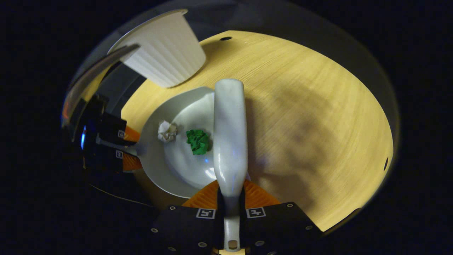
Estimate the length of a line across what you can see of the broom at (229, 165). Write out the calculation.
True size ≈ 3.7 cm
Edge pixels: (213, 166), (247, 164)
Apparent size = √((247 − 213)² + (166 − 164)²) = 34 px
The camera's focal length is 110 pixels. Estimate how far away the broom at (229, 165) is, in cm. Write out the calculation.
Distance from the camera = focal length × true size / apparent size = 110 × 3.7 / 34 = 12.0 cm
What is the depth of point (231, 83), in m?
0.131
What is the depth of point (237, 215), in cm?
9.7
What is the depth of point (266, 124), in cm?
18.1
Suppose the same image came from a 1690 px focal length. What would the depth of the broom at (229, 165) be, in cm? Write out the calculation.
Distance from the camera = focal length × true size / apparent size = 1690 × 3.7 / 34 = 183.9 cm
